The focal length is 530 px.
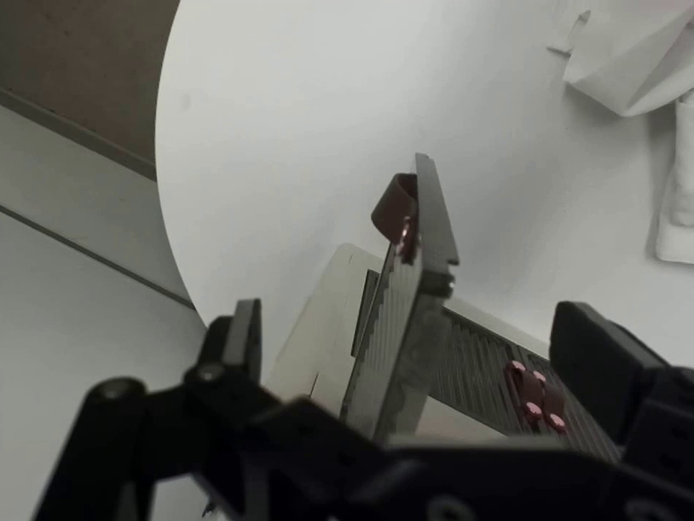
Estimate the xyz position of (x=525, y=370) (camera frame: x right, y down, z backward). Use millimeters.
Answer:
(190, 117, -585)

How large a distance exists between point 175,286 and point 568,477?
0.976m

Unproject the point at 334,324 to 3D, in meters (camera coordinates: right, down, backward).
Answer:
(-0.012, 0.059, -0.488)

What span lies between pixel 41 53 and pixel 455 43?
1.306 m

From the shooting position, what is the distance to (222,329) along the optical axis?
14.1cm

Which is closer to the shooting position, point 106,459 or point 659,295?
point 106,459

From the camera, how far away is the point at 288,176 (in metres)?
0.669

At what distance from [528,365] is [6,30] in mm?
1583

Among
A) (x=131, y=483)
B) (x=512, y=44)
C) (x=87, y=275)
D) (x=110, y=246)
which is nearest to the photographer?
(x=131, y=483)

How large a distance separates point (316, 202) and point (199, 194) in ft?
0.522

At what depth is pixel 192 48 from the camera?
2.074 ft

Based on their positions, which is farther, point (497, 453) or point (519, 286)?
point (519, 286)

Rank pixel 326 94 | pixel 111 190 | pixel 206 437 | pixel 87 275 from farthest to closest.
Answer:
pixel 111 190 > pixel 87 275 > pixel 326 94 > pixel 206 437

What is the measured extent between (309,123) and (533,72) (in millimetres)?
253

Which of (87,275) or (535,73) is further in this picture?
(87,275)

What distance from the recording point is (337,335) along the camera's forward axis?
474mm

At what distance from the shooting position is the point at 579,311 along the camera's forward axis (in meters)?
0.154

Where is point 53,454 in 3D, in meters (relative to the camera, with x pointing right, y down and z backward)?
(-0.348, 0.230, -0.605)

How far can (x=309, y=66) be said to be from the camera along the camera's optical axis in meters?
0.621

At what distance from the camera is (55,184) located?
1.123 m

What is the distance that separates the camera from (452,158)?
63.2 centimetres

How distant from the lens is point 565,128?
1.986 ft

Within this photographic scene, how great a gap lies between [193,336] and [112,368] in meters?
0.172
